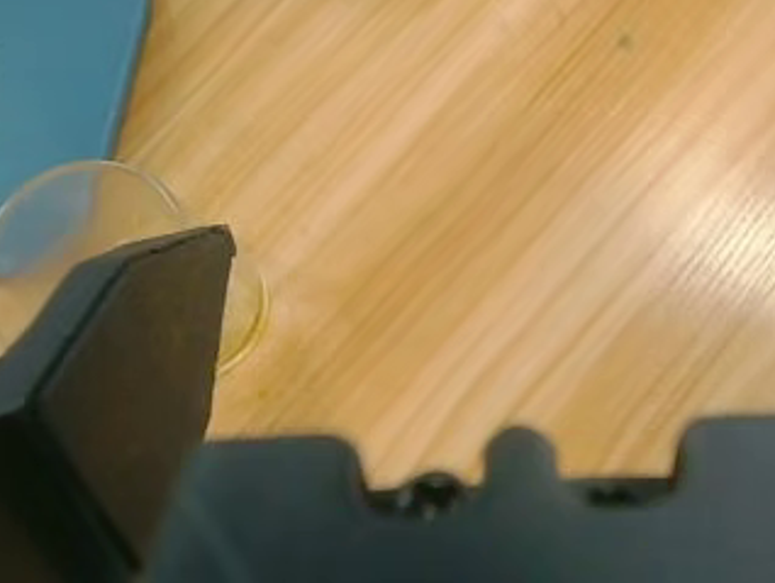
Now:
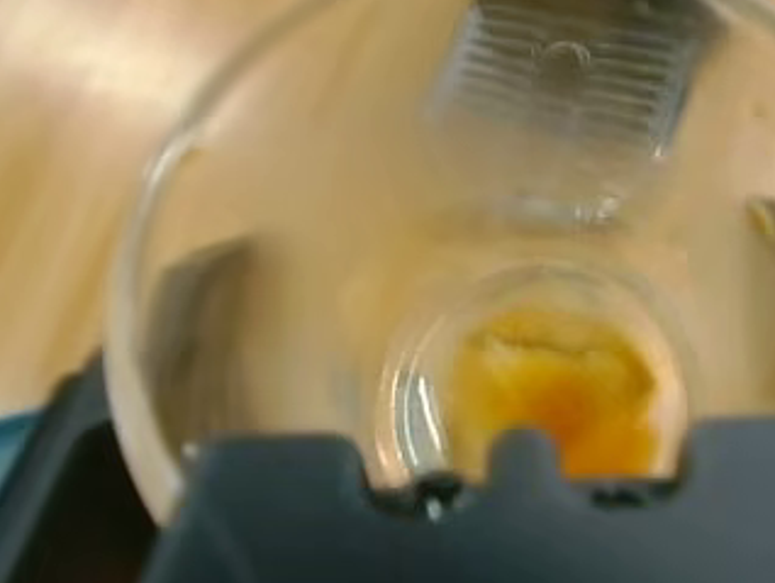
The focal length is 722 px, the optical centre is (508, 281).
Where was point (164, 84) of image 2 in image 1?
out of view
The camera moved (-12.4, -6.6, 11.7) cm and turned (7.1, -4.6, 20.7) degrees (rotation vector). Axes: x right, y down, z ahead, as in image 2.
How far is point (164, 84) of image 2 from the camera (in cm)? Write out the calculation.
In image 1: out of view, so can't triangulate
Depth by eye ~ 31.2 cm
